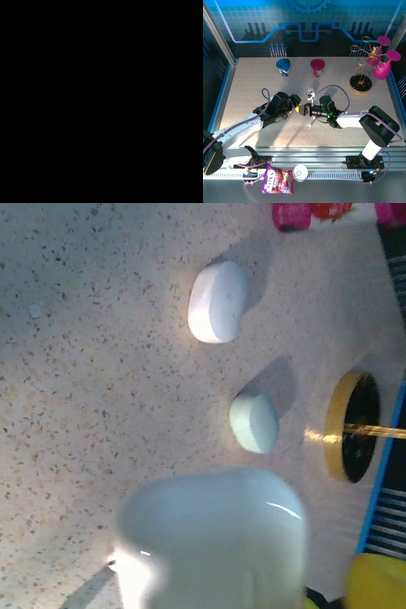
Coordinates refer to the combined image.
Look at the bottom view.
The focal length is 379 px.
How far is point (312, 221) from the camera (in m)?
0.325
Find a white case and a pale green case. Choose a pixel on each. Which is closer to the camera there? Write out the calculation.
White case: at (218, 300), depth ≈ 26.6 cm
Pale green case: at (254, 421), depth ≈ 31.7 cm
Depths: 26.6 < 31.7
Answer: white case
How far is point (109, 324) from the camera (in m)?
0.235
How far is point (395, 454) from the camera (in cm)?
72.6
